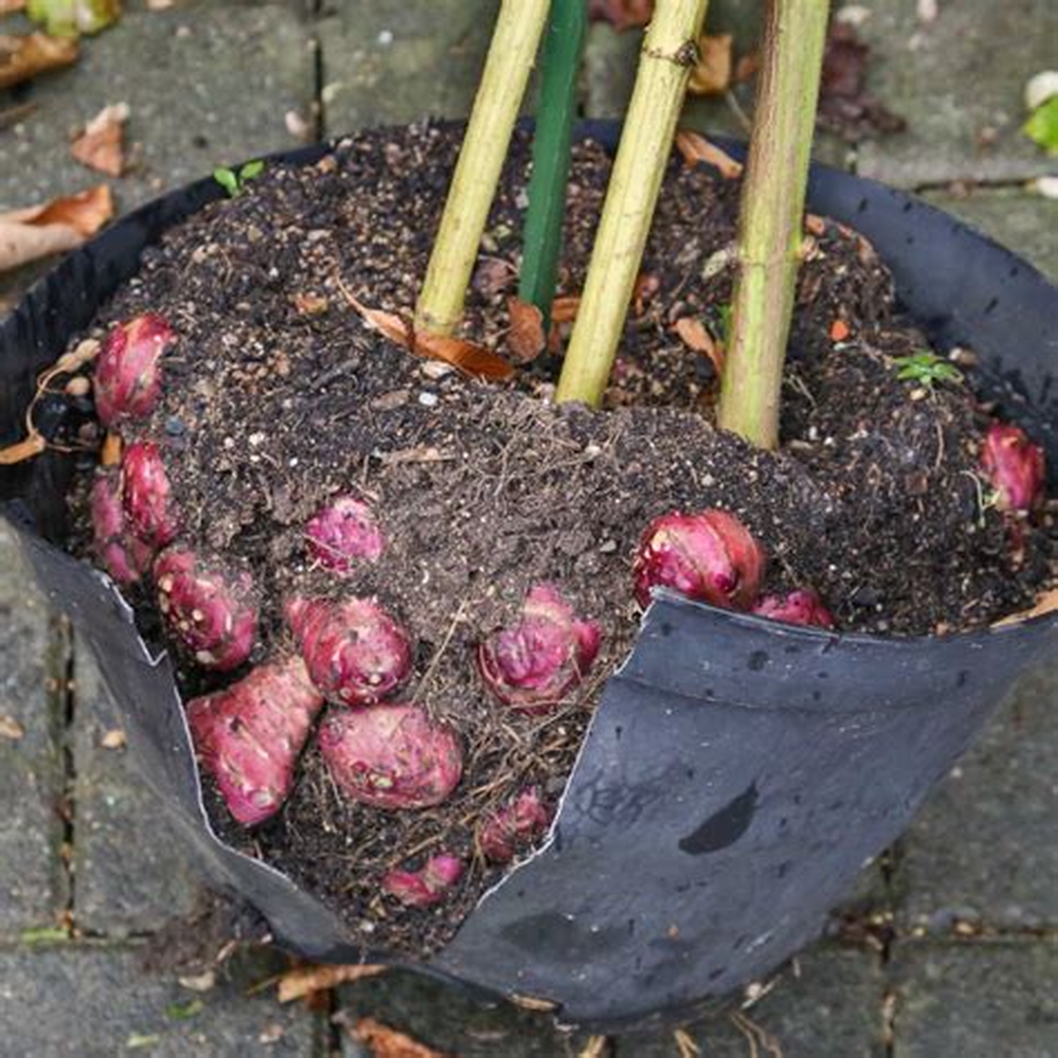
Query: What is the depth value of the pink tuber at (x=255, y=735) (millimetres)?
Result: approx. 986 mm
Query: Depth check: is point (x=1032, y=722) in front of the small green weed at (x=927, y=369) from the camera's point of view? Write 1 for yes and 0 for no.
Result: 0
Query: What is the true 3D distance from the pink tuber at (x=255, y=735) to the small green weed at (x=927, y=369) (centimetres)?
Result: approx. 29 cm
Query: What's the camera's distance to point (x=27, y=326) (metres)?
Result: approx. 1.04 m
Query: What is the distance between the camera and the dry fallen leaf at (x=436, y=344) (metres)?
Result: approx. 1.01 m
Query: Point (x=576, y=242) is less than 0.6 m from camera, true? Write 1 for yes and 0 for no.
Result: 0
